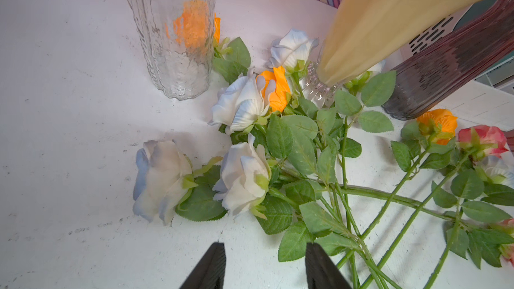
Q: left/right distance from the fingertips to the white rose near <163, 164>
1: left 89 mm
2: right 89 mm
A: 1
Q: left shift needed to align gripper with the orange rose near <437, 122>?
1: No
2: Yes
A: 1
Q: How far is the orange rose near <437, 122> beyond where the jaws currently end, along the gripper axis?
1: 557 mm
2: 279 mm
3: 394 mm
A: 2
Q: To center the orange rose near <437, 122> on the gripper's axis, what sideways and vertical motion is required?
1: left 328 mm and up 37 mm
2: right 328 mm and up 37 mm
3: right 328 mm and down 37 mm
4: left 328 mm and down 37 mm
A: 3
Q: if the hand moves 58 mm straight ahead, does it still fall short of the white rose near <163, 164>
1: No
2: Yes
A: 2
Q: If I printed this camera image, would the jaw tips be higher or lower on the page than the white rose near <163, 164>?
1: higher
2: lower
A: 2
